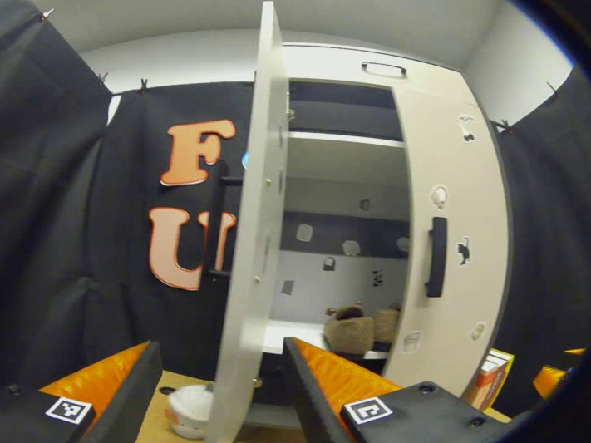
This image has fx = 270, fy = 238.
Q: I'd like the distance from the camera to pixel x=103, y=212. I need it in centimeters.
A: Approximately 82.5 centimeters
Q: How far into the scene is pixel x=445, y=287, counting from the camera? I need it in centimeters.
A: Approximately 42.6 centimeters
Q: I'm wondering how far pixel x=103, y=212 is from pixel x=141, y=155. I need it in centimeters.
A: Approximately 33.5 centimeters
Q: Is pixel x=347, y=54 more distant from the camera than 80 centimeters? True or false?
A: False
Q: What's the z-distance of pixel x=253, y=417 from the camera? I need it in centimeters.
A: Approximately 45.4 centimeters
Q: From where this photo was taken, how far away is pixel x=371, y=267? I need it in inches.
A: Approximately 28.3 inches
